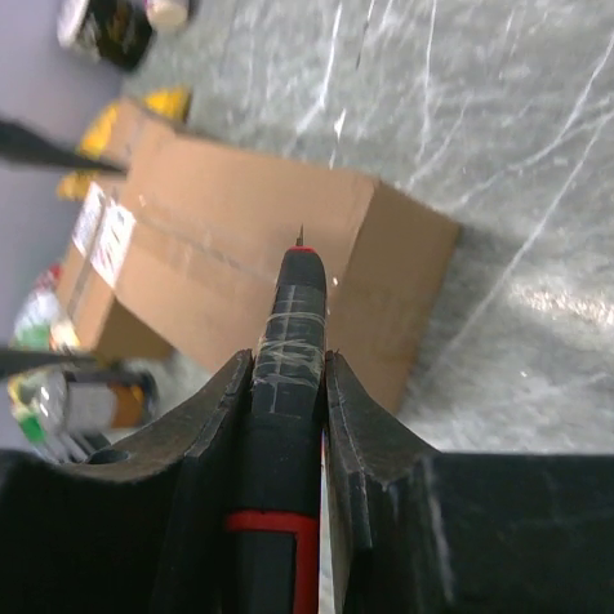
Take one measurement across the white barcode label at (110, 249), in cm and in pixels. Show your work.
Physical size: about 7.4 cm
Edge pixels: (103, 276), (122, 208)
Apparent size = sqrt((122 - 103)^2 + (276 - 208)^2) = 71 px
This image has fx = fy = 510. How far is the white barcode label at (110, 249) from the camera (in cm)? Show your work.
Distance from the camera = focal length * physical size / apparent size = 510 * 7.4 / 71 = 53.2 cm
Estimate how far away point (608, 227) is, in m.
0.294
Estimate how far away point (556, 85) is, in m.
0.327
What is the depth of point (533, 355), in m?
0.313
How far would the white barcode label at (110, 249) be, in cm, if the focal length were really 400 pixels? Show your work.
Distance from the camera = focal length * physical size / apparent size = 400 * 7.4 / 71 = 41.7 cm
